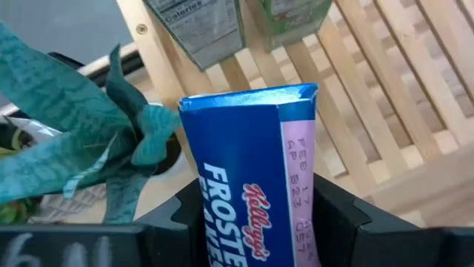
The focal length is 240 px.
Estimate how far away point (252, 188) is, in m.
0.061
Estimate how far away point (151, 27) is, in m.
0.197
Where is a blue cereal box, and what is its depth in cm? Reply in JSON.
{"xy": [249, 127], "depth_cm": 5.8}
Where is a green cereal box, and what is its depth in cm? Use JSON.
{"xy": [203, 23], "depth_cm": 12.7}
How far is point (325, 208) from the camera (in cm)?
7.3
